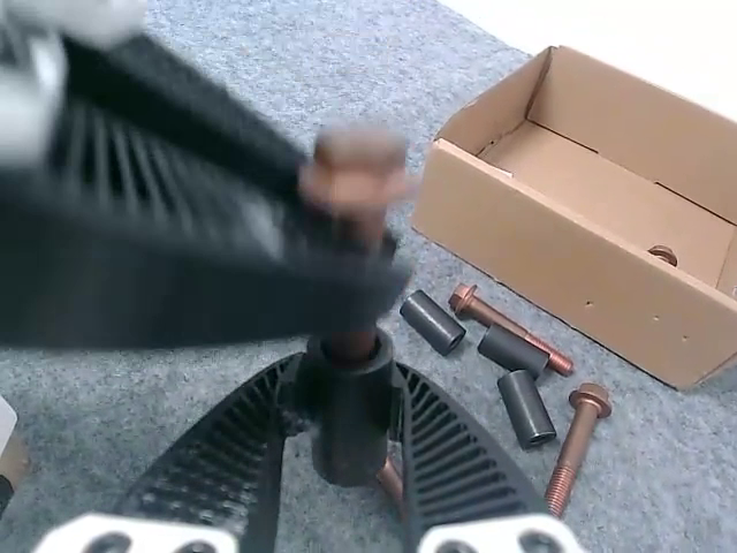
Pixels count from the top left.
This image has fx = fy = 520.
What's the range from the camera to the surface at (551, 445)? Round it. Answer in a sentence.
The depth is 26 centimeters.

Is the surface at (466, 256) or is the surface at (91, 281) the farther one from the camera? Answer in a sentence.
That would be the surface at (466, 256).

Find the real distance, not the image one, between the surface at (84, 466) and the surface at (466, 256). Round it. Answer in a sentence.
That's roughly 22 centimeters.

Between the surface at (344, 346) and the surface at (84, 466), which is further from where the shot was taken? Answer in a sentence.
It would be the surface at (84, 466).

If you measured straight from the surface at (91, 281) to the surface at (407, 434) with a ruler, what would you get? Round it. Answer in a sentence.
They're about 7 centimeters apart.

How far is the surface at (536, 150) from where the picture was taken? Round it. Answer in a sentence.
Its depth is about 41 centimeters.

